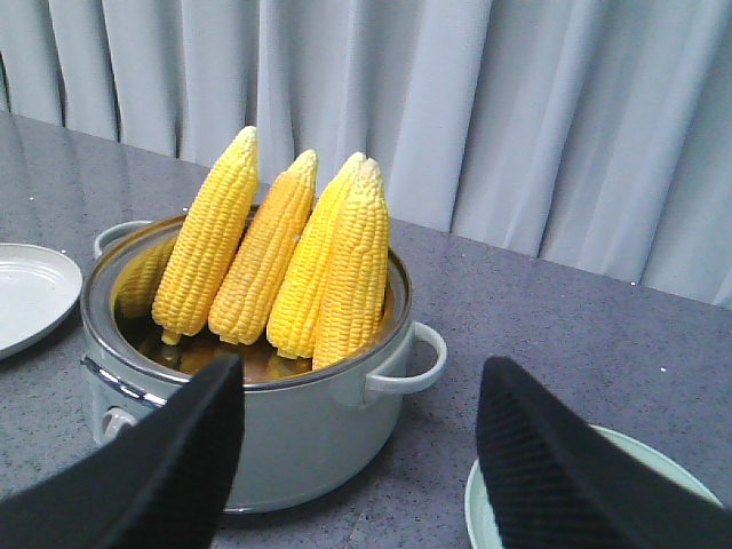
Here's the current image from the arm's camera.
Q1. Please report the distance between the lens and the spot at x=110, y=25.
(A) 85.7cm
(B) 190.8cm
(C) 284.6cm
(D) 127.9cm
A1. (A) 85.7cm

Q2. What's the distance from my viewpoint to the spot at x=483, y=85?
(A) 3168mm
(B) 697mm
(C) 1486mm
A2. (B) 697mm

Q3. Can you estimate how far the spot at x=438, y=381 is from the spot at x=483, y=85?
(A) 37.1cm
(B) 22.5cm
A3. (A) 37.1cm

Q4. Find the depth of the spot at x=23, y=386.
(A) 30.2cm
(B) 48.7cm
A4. (B) 48.7cm

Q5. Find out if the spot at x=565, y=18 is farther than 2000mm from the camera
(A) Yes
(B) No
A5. (B) No

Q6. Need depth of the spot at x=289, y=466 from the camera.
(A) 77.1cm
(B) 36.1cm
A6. (B) 36.1cm

